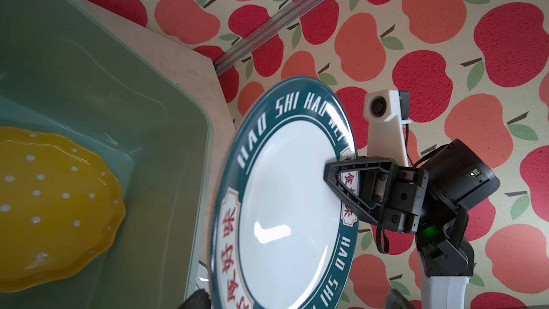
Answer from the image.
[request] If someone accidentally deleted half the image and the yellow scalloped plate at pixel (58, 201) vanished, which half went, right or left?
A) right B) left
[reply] B) left
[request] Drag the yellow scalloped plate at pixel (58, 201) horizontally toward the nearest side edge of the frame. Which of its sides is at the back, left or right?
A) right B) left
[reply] A) right
